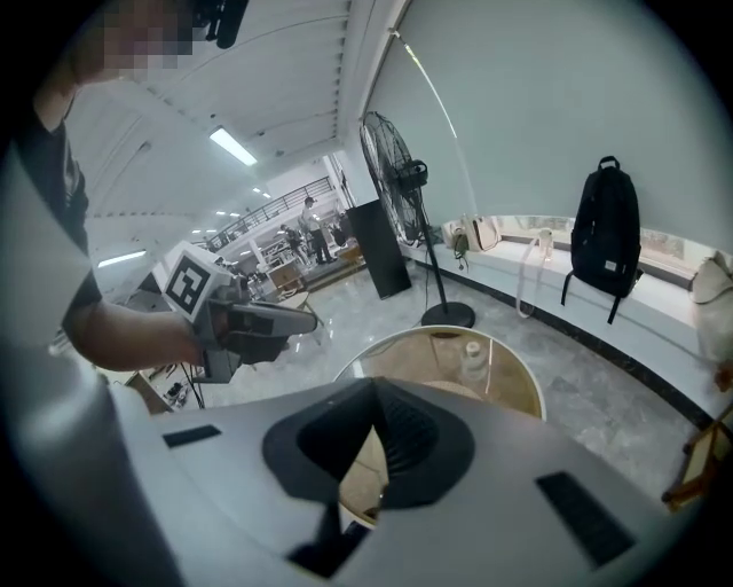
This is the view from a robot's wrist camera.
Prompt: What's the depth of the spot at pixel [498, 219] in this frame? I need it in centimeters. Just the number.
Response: 119.8

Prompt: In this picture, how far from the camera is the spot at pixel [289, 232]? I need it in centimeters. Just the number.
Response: 376.0

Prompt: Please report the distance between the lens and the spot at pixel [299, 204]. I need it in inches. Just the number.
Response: 146.7

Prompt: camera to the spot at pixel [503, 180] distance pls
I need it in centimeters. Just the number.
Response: 87.4

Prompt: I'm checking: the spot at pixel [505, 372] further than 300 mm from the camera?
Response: yes

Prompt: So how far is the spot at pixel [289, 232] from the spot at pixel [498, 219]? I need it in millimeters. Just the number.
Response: 4082

